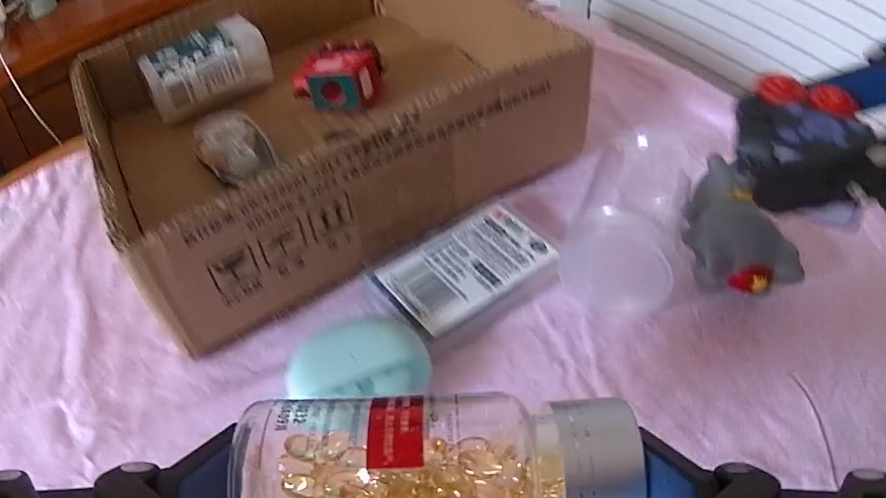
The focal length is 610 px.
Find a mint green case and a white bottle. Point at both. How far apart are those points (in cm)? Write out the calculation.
Mint green case: at (357, 366), depth ≈ 23.7 cm
White bottle: at (203, 63), depth ≈ 35.2 cm
Offset in the image plane ≈ 21.3 cm
Depth offset = 35.2 - 23.7 = 11.5 cm
Distance = √(offset in the image plane² + depth offset²) = √(21.3² + 11.5²) = 24.2 cm
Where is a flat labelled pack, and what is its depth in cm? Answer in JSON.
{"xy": [466, 266], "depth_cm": 28.4}
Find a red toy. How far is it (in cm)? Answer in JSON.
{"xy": [338, 82], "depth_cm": 34.4}
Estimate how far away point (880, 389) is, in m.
0.234
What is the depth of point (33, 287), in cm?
30.2
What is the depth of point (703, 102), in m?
0.388
